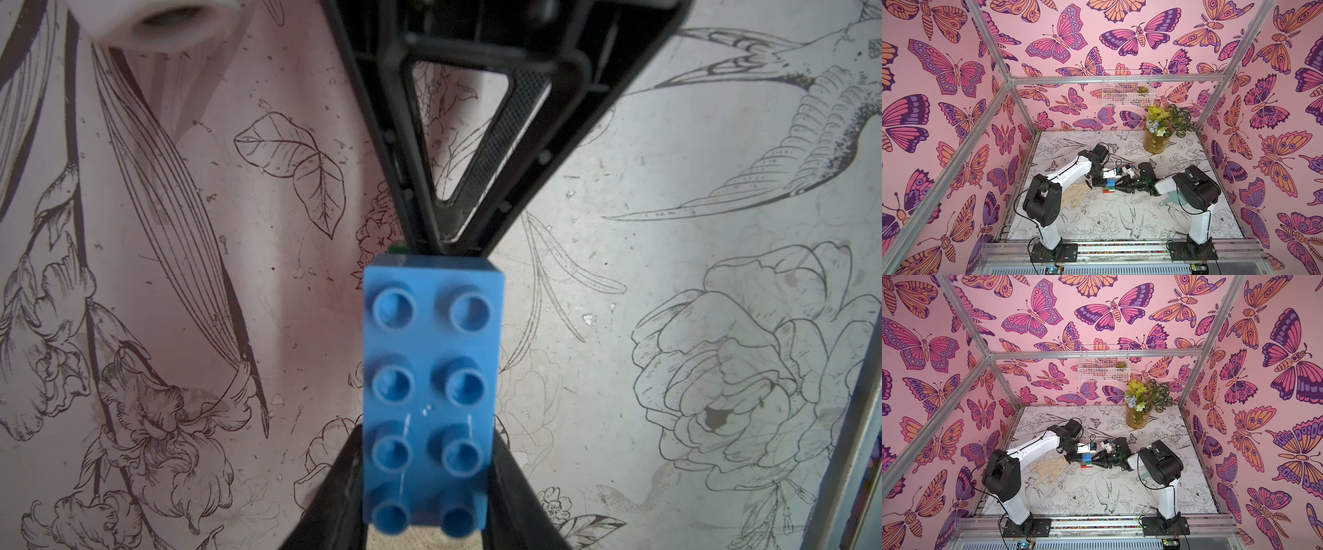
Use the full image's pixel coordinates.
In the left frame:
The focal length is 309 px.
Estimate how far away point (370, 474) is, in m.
0.078
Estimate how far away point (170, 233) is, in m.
0.163
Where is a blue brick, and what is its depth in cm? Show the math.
Location: (431, 395)
Opposite edges: (364, 393), (496, 398)
Size in the image = √((496 - 364)² + (398 - 393)²) = 132 px
Actual size ≈ 3.3 cm
Depth = focal length · actual size / size in the image = 309 · 3.3 / 132 = 7.7 cm
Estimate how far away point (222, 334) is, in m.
0.172
